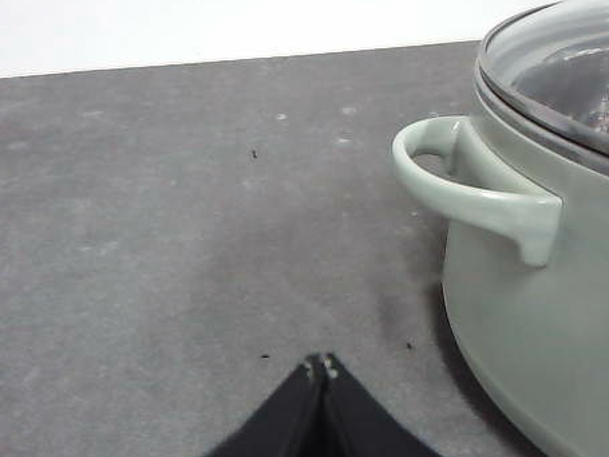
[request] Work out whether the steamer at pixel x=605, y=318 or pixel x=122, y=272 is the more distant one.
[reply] Pixel x=122, y=272
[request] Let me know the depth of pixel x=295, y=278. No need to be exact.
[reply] 36 centimetres
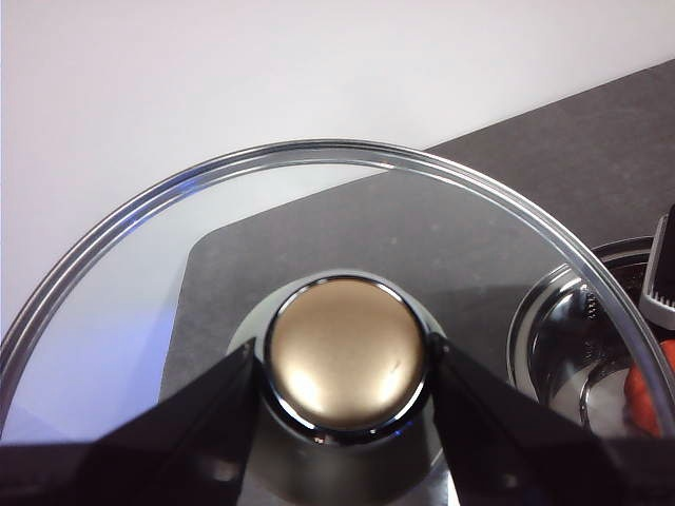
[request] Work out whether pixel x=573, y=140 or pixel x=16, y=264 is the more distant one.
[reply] Pixel x=16, y=264
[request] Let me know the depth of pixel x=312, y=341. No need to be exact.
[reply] 11 centimetres
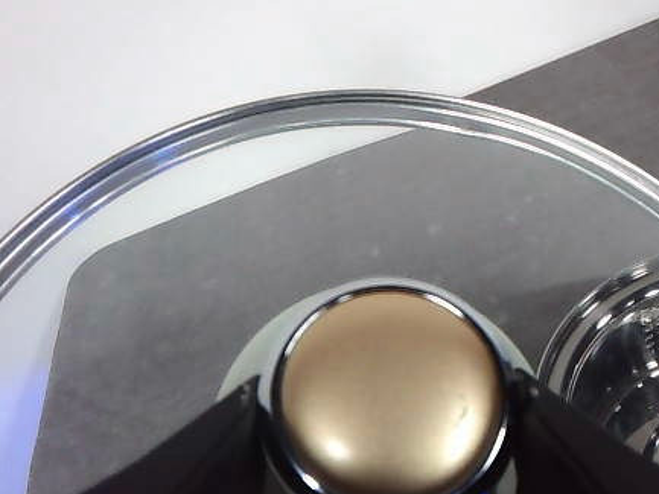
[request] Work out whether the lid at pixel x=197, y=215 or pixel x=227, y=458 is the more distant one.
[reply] The lid at pixel x=197, y=215
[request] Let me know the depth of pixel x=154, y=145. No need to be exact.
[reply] 15 centimetres
